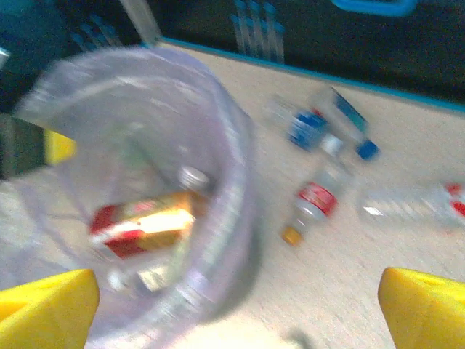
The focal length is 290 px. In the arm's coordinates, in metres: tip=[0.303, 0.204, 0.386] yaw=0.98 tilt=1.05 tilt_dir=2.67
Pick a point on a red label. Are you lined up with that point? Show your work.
Red label: pixel (314, 193)
Where the gripper would land if lowered straight down: (292, 342)
Error right in the image ≈ 0.058 m
Error up in the image ≈ 0.193 m
Image right, in the arm's axes = (cos(yaw), sin(yaw)) = (cos(0.98), sin(0.98)) = (0.557, 0.830)
Image up, in the arm's axes = (-sin(yaw), cos(yaw)) = (-0.830, 0.557)
Move = error right * image right + error up * image up = 0.058 * (0.557, 0.830) + 0.193 * (-0.830, 0.557) = (-0.128, 0.156) m
New position = tip + move = (0.303, 0.204) + (-0.128, 0.156) = (0.175, 0.360) m
Length of the move = sqrt((-0.128)^2 + 0.156^2) = 0.202 m
Lined up (within 0.02 m)? 0.202 >= 0.02, so no
